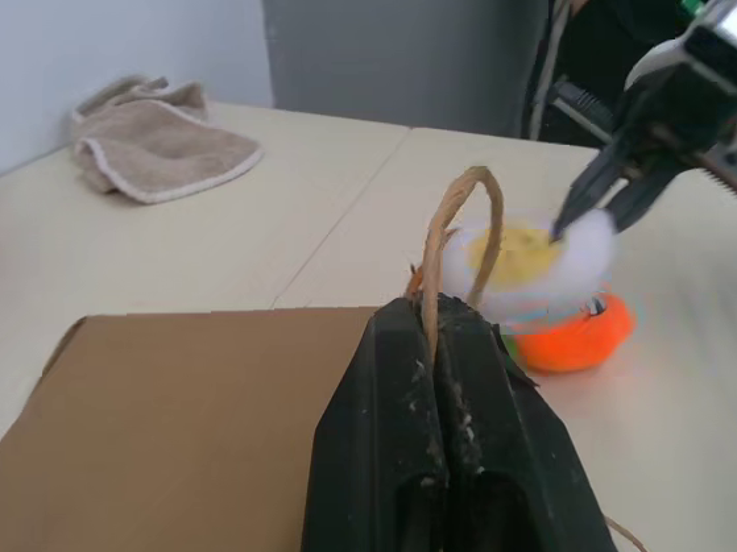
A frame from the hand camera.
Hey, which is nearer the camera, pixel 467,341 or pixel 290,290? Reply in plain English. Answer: It's pixel 467,341.
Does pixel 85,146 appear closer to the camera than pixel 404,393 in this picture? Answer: no
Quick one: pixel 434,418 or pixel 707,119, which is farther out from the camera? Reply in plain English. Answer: It's pixel 707,119.
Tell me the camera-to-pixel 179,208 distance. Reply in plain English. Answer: Around 55.5 cm.
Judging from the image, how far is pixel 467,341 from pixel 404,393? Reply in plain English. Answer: Just about 1.4 cm.
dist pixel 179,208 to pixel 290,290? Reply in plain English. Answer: Around 19.1 cm.
